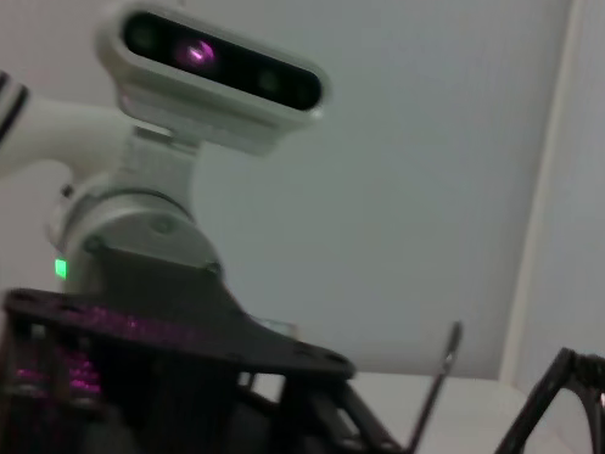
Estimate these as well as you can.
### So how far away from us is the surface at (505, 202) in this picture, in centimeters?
69.9 centimeters

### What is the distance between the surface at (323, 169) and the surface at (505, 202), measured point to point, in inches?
7.0 inches

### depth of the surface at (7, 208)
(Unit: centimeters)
62.6 centimeters

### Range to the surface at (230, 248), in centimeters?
68.1 centimeters

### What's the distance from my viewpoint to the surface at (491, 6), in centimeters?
66.0 centimeters

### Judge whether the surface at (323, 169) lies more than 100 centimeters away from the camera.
no

